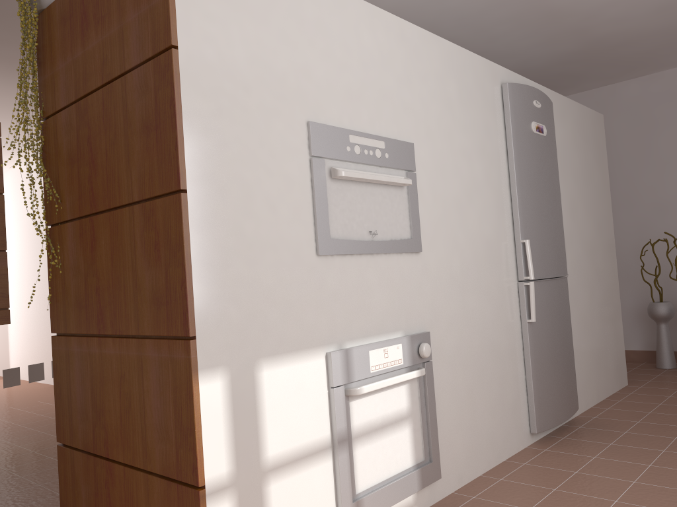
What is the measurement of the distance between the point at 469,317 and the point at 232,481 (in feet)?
4.64

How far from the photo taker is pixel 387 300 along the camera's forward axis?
2.23m

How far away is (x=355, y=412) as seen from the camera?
6.65ft

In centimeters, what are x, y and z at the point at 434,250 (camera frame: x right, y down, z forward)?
(41, -1, 250)

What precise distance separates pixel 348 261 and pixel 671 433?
215 cm

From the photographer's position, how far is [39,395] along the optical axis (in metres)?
5.71

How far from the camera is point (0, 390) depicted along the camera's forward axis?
6188mm

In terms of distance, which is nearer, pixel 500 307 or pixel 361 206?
pixel 361 206

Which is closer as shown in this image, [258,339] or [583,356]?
[258,339]

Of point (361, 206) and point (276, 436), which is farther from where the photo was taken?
point (361, 206)

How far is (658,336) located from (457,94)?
325 centimetres

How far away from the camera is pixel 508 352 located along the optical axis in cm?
293

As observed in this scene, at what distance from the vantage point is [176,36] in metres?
1.62

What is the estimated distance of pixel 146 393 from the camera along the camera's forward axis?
1.73 metres

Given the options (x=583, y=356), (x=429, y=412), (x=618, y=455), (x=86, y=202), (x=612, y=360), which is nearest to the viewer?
(x=86, y=202)

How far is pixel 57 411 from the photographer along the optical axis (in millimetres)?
2144

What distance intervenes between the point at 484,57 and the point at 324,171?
289 centimetres

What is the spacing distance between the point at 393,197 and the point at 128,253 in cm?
102

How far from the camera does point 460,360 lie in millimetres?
2586

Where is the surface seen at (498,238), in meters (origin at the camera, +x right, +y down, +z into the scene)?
(0.80, -0.07, 2.95)

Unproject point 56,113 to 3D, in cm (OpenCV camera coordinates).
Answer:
(-103, -51, 213)

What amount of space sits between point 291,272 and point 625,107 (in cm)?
452

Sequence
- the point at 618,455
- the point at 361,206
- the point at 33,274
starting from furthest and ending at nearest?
the point at 33,274, the point at 618,455, the point at 361,206
